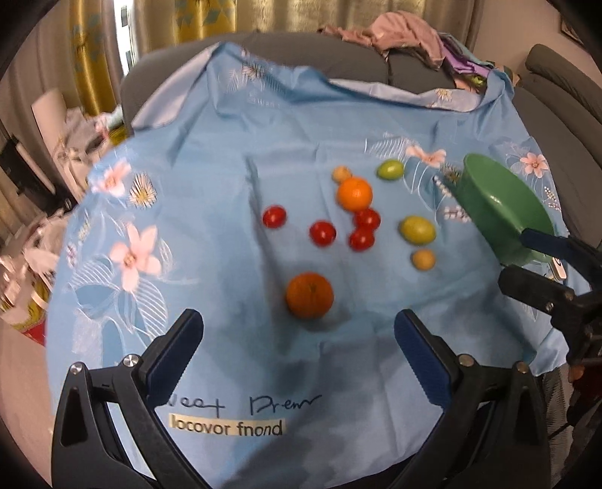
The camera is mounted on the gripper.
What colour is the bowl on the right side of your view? The bowl is green.
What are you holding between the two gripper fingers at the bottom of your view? Those gripper fingers are open and I am not holding anything between them.
What's the depth to the blue flowered cloth at [210, 196] (inches)? Reply in plain English. Its depth is about 10.6 inches.
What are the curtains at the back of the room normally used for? Curtains are normally used to cover a window and block light or give privacy.
what is distance of the surface at [247, 293] to the camera
Give it in inches. Reply in plain English. 8.4 inches, roughly.
Estimate the distance from the camera to the surface at [472, 351]. Give it in inches. Reply in plain English. It's about 7.0 inches away.
I want to know how far the surface at [266, 356] is from the camera. Give it in inches. Reply in plain English. 7.0 inches, roughly.
